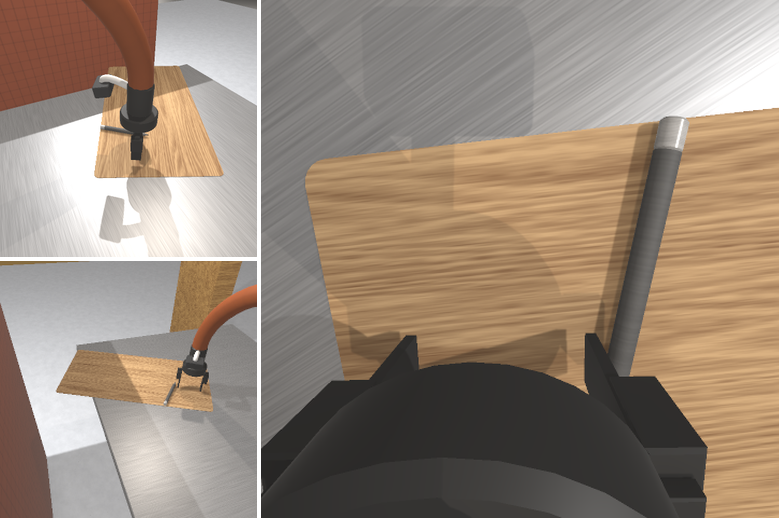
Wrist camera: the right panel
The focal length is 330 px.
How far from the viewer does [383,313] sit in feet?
0.511

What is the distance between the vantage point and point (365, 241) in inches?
5.93

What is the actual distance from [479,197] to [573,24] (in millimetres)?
81

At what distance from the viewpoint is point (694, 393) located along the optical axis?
0.527 ft

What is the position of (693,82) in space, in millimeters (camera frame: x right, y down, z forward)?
(74, -75, 140)

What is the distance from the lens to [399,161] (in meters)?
0.145

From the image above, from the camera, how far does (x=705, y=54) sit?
0.455 feet

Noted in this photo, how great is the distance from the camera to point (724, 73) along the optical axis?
140 millimetres

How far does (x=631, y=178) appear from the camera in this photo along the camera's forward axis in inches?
5.72

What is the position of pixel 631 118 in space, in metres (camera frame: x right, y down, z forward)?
(0.048, -0.061, 0.143)

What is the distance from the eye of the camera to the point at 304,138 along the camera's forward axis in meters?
0.145

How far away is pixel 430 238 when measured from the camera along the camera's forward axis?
15.0 cm

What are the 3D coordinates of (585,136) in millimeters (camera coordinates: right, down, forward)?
(28, -53, 143)
